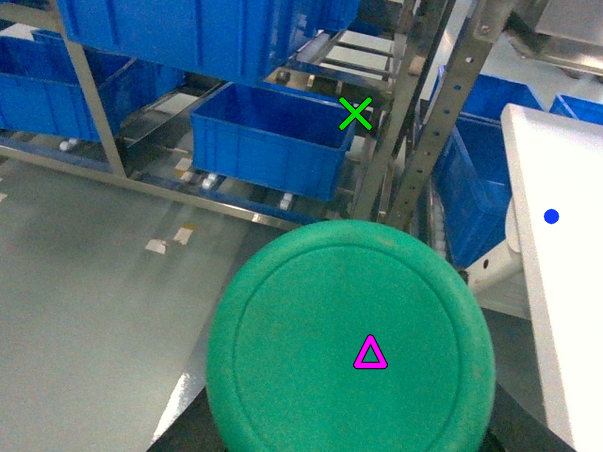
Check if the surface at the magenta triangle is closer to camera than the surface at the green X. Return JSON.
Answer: {"answer": true}
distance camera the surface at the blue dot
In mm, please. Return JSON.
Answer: {"answer_mm": 423}
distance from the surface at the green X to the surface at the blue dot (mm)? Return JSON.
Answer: {"answer_mm": 829}
